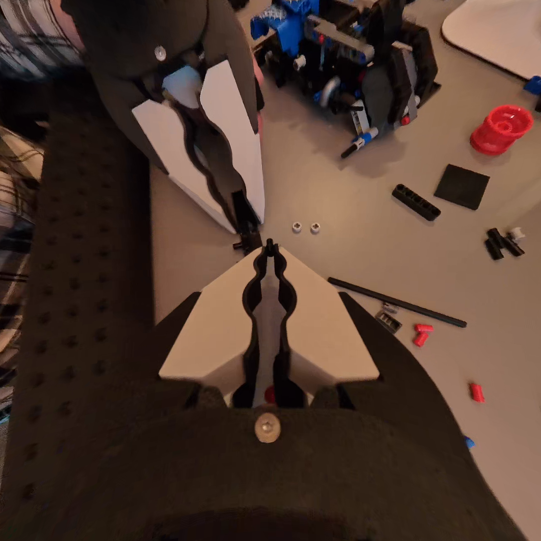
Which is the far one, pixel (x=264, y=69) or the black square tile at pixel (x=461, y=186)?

Pixel (x=264, y=69).

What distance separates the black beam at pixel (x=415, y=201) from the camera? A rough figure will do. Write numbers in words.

One hundred eighty-three millimetres.

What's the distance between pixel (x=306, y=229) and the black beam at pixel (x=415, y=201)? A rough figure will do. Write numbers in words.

Eighty-nine millimetres.

